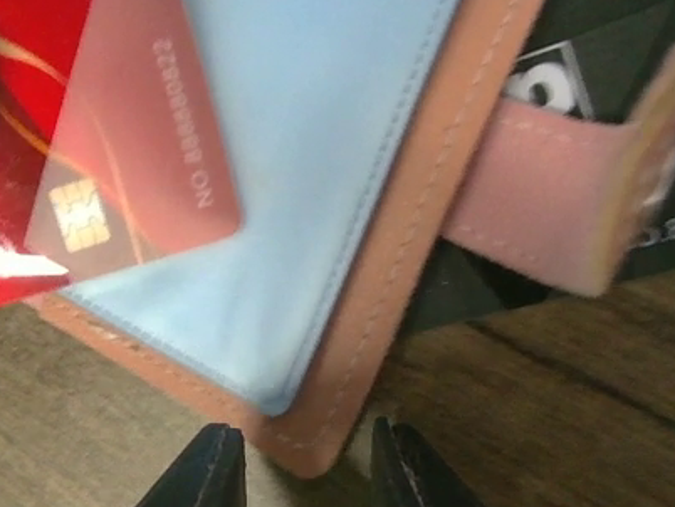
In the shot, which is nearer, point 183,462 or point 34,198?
point 183,462

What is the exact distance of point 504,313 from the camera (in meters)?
0.10

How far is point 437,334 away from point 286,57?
0.05 m

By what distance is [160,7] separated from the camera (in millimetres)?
96

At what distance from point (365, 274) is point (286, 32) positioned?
37 mm

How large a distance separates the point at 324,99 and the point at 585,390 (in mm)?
54

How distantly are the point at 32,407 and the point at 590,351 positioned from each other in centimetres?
9.5

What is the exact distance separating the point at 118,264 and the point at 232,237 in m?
0.02

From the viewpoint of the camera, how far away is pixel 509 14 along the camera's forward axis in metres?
0.09

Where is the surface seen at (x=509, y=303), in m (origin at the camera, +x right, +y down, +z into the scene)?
(0.024, 0.007, 0.095)

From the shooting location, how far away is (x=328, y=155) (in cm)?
9.3

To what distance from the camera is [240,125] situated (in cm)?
9.6

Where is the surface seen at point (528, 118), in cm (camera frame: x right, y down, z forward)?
(2.7, -1.9, 9.3)

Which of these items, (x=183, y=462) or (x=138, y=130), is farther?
(x=138, y=130)

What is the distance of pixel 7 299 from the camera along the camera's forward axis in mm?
107

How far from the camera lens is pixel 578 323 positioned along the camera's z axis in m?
0.09

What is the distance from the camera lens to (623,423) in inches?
3.61

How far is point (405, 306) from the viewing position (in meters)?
0.10

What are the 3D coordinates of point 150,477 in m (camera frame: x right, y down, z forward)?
(-0.032, 0.038, 0.111)
